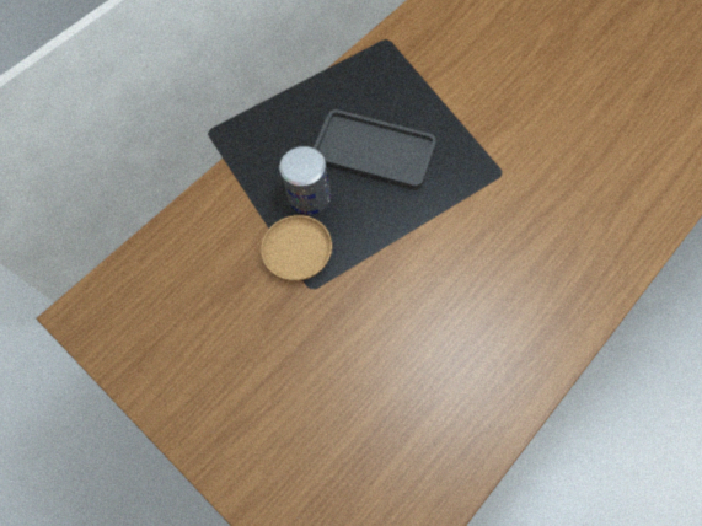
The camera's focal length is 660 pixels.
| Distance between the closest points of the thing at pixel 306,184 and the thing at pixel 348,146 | 1.2 in |
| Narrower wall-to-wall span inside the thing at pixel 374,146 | 3.9 in |
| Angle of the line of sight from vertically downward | 23 deg |
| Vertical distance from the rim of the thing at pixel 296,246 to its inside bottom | 0.5 in |
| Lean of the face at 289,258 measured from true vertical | 90 deg |
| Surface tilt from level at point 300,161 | 0 deg |
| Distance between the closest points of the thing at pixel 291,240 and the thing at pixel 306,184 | 0.4 in |
